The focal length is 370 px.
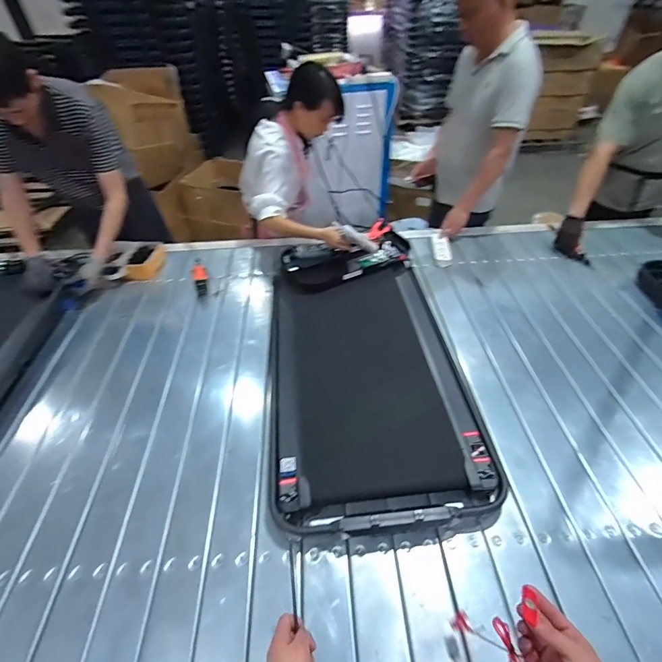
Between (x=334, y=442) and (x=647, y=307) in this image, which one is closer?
(x=334, y=442)

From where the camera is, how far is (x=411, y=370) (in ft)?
3.622

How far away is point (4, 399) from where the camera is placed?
1.184 metres

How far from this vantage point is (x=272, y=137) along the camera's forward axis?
1.397 m

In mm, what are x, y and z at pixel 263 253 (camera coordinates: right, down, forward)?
(-324, -372, 1786)

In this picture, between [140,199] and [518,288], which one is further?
[140,199]

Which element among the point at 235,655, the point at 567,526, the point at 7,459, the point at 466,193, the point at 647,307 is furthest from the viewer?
the point at 466,193

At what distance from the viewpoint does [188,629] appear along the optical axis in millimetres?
739

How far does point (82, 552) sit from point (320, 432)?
0.617 meters

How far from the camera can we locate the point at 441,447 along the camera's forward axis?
3.186 feet

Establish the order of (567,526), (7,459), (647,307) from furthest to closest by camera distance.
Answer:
(647,307) > (7,459) > (567,526)

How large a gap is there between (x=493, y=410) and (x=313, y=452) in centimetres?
52.7

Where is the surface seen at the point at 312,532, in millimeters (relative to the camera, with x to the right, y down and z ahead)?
(-42, 452, 838)

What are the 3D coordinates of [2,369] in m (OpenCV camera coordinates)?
(-1.061, 0.123, 1.206)

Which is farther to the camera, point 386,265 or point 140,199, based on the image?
point 140,199

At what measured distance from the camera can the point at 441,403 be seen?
3.309ft

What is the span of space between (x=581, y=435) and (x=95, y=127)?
1.911m

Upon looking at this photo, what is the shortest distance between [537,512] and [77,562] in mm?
1058

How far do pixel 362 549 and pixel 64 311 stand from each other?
55.73 inches

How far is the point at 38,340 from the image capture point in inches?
51.99

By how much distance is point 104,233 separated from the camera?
154.3 centimetres

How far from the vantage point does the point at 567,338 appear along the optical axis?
1310 millimetres

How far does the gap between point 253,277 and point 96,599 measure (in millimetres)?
1218
